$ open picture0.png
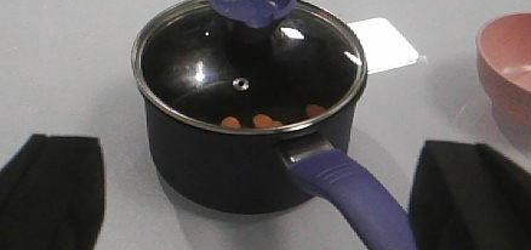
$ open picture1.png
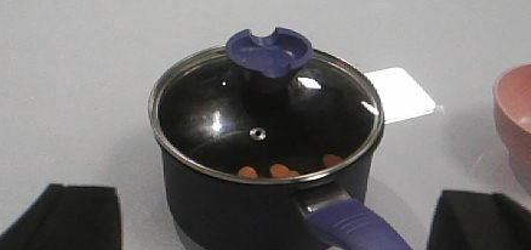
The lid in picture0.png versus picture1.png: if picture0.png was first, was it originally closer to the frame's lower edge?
no
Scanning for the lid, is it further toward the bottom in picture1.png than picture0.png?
yes
